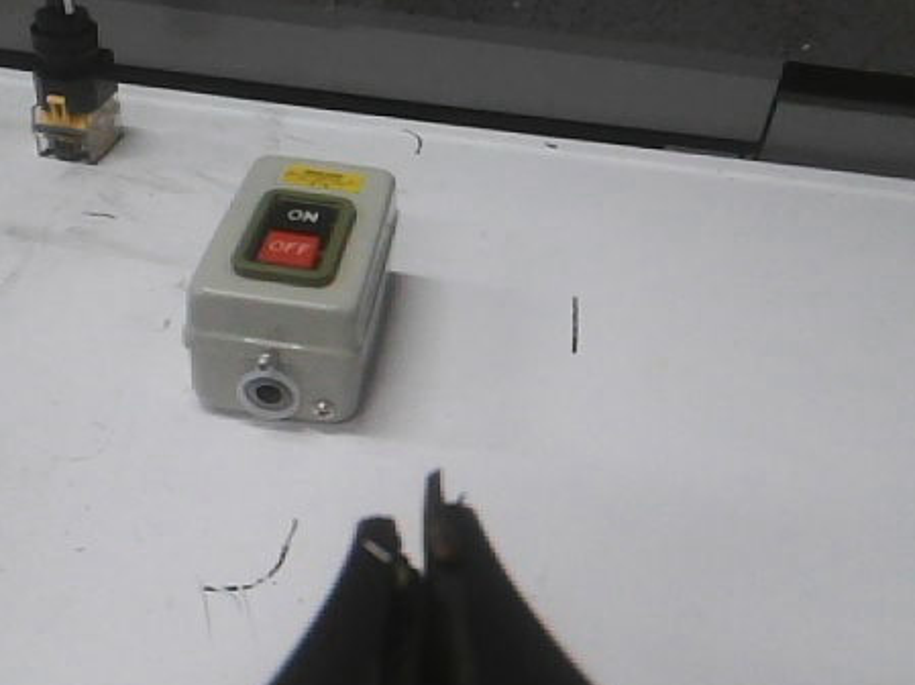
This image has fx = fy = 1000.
Give me the fingertip distance to the grey switch box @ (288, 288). (in millimeters) Write numbers in words.
two hundred seven millimetres
